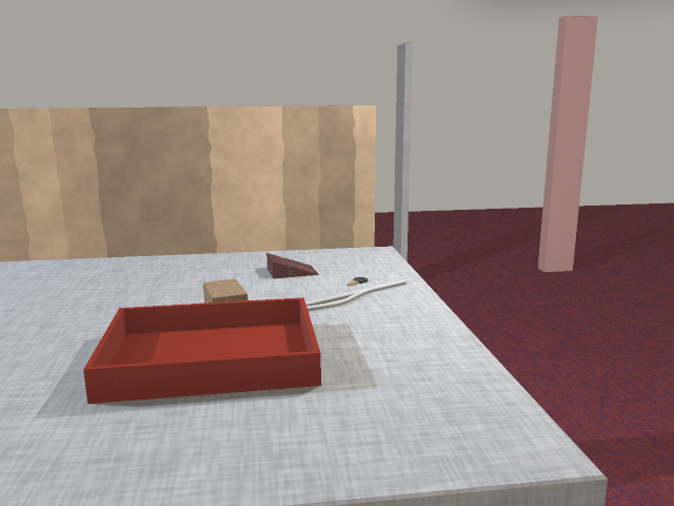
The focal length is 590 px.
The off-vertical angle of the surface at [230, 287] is 90 deg.
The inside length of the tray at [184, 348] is 19.0 cm.
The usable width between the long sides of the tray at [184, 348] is 14.1 cm.
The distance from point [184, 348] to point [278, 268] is 26.4 cm.
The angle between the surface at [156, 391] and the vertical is 0 deg.
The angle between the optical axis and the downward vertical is 75 deg.
